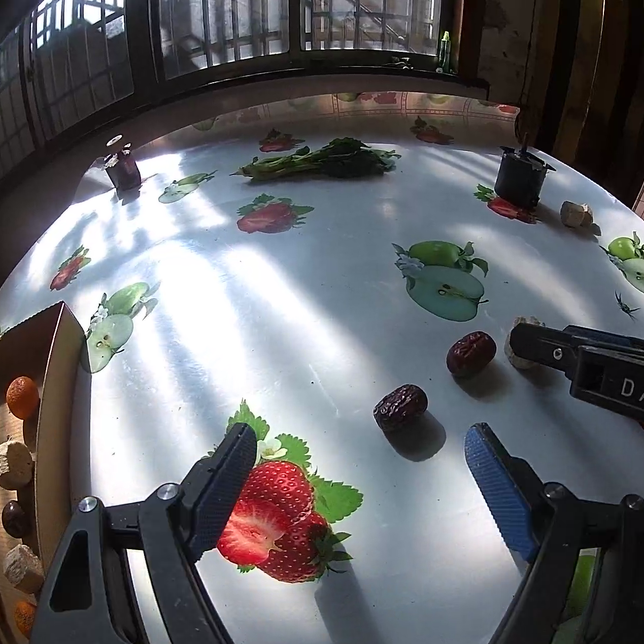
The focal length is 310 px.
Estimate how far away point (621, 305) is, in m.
0.22
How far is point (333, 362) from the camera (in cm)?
17.6
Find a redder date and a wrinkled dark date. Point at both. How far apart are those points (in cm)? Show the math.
Redder date: pixel (471, 353), depth ≈ 16.2 cm
Wrinkled dark date: pixel (400, 407), depth ≈ 14.2 cm
Offset across the image ≈ 4.8 cm
Depth offset = 16.2 - 14.2 = 2.0 cm
Distance = √(offset across the image² + depth offset²) = √(4.8² + 2.0²) = 5.2 cm
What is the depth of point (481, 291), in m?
0.22
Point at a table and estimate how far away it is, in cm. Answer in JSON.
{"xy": [312, 315], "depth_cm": 19.7}
